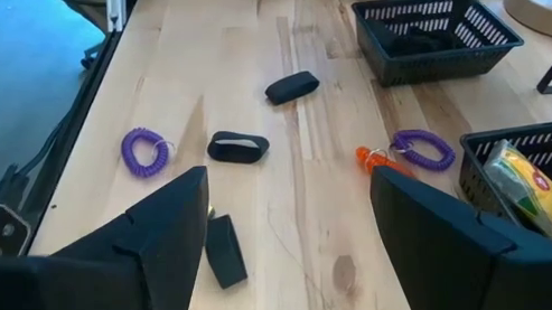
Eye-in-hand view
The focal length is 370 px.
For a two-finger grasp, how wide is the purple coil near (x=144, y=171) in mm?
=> 41 millimetres
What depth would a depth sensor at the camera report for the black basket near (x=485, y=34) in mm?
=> 422 millimetres
